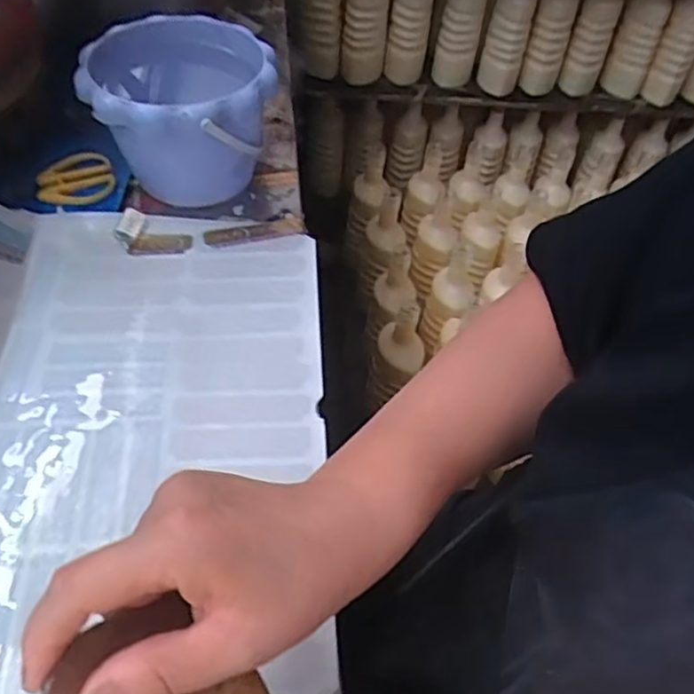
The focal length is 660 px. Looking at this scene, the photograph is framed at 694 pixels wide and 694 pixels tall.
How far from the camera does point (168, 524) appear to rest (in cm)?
24.4

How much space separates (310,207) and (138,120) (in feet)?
3.12

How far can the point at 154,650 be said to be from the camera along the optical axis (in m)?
0.24

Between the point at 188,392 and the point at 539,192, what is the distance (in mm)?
841

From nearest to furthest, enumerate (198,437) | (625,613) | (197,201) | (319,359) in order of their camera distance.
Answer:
(625,613), (198,437), (319,359), (197,201)

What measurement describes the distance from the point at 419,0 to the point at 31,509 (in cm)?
111.4

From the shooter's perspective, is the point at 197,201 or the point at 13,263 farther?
the point at 197,201

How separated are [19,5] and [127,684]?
481mm

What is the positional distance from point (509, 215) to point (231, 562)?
1.08 metres

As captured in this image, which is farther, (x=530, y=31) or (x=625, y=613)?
(x=530, y=31)

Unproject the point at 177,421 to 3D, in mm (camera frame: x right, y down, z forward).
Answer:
(-116, 52, 460)

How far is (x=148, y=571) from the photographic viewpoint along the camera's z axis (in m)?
0.24

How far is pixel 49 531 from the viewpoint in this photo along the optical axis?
1.333ft

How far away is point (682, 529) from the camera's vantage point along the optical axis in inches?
8.49

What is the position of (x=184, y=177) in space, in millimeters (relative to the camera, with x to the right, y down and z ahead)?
(-139, -144, 576)

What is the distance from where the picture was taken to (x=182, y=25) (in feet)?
1.93

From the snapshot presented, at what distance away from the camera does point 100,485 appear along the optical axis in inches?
16.84

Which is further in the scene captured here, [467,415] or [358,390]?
[358,390]

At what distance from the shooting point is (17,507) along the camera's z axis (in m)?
0.41

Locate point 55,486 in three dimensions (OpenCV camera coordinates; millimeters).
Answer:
(-184, 89, 425)

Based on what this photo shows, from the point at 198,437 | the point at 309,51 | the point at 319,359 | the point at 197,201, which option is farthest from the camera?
the point at 309,51

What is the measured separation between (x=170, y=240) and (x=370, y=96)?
0.79m

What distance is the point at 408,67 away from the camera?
1.32 metres
